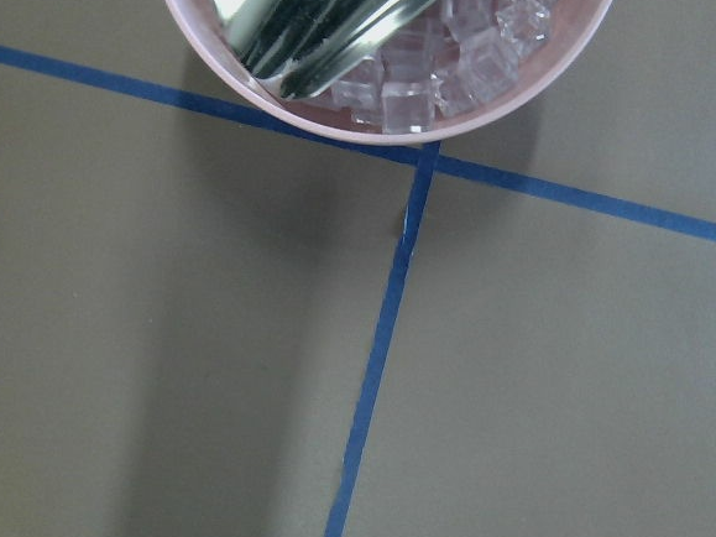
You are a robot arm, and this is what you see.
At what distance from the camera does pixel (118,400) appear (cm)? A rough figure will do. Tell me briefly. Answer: Pixel (118,400) is at a depth of 34 cm.
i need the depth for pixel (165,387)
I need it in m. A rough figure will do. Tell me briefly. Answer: Pixel (165,387) sits 0.34 m from the camera.
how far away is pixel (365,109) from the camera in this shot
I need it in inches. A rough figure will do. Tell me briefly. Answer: Seen from the camera, pixel (365,109) lies at a depth of 11 in.
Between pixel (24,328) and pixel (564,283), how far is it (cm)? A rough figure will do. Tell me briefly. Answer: As the crow flies, pixel (564,283) to pixel (24,328) is 32 cm.
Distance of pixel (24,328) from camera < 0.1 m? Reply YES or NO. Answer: NO
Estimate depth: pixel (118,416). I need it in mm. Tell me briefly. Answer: Pixel (118,416) lies at roughly 336 mm from the camera.
